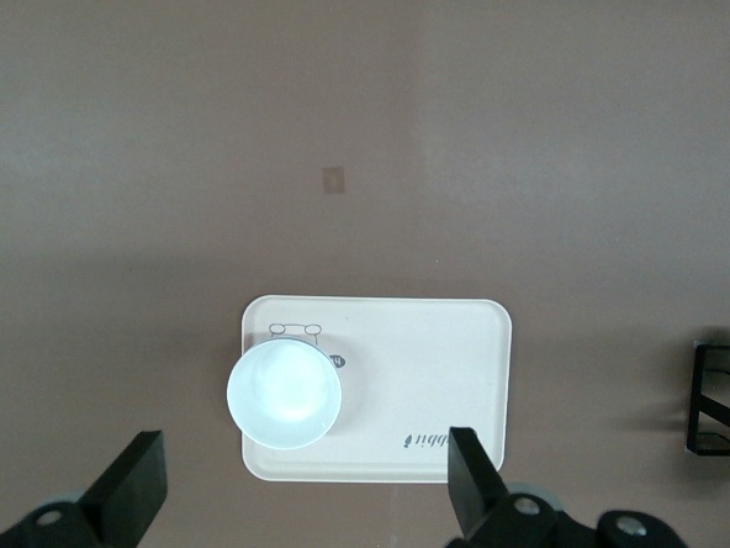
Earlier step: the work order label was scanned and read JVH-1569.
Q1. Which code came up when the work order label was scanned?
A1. The work order label read JVH-1569.

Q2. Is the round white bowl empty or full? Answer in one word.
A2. Empty

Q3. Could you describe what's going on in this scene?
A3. A white rectangular tray with rounded corners sits on a plain brownish-grey surface, with a round white bowl resting over its left side. Two black gripper fingers reach in from the bottom, and part of a black frame-like object shows at the right edge.

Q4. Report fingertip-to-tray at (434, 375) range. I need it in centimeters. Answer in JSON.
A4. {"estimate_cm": 41.7}

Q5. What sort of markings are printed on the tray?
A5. It has a simple dark line drawing, partly hidden by the bowl, and some small dark lettering near the opposite edge.

